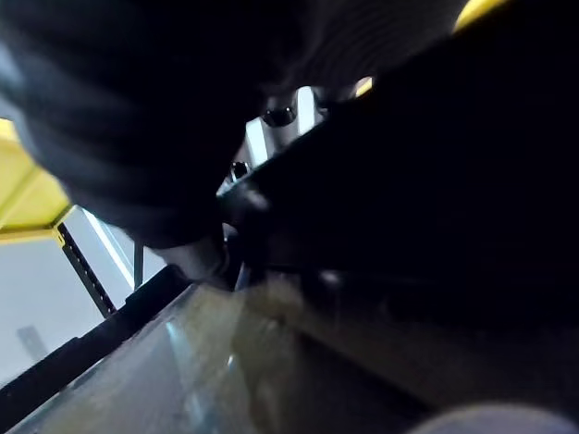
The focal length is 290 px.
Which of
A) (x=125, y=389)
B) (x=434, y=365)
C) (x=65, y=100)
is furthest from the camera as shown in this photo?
(x=125, y=389)

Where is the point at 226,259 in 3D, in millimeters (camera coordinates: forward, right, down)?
(107, -23, 16)

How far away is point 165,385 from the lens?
0.11 m

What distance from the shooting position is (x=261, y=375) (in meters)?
0.09

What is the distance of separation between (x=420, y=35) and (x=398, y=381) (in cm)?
8.4

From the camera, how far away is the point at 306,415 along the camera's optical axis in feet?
0.26

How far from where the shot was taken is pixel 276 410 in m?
0.08

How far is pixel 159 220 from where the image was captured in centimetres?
7.7

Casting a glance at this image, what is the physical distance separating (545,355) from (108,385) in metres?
0.14

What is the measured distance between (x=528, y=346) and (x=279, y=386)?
6.3cm

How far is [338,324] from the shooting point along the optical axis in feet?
0.30

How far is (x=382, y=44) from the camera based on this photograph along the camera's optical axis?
7.4 centimetres

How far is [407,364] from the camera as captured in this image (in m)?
0.07

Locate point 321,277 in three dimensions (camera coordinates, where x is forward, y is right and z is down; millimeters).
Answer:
(103, 11, 21)

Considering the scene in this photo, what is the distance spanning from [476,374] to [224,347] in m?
0.09

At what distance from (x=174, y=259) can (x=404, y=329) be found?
71mm

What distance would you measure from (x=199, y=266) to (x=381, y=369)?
6.3 cm

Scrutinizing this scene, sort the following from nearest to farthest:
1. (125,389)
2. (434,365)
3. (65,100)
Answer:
(65,100) < (434,365) < (125,389)

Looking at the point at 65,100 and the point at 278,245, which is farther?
the point at 278,245

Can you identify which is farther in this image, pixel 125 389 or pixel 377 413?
pixel 125 389

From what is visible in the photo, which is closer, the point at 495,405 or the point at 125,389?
the point at 495,405

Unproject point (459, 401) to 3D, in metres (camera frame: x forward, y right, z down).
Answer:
(0.064, 0.037, 0.040)

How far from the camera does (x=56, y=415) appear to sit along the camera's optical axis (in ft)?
0.34
